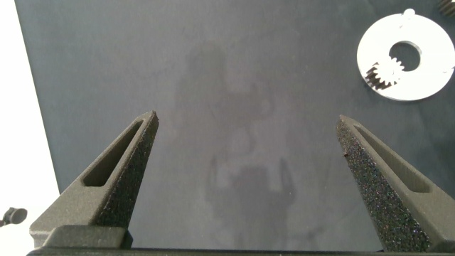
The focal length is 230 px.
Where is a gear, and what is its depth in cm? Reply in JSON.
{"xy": [384, 72], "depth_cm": 32.5}
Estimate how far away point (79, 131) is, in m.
0.384
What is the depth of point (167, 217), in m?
0.359
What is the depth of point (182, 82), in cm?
38.3
